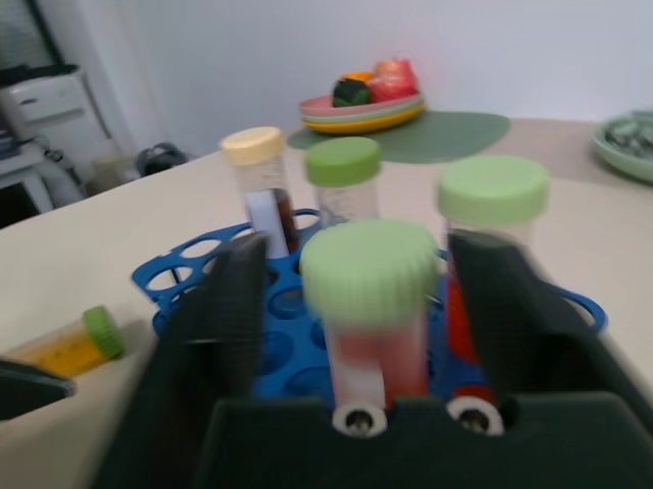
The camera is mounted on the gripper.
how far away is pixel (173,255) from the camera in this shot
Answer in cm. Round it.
27 centimeters

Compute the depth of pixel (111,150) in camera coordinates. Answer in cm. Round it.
156 centimeters

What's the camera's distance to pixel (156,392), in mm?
64 millimeters

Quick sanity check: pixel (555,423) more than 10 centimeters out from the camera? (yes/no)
no

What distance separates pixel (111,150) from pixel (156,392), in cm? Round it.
173 centimeters

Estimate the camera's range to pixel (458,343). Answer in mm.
151 millimeters

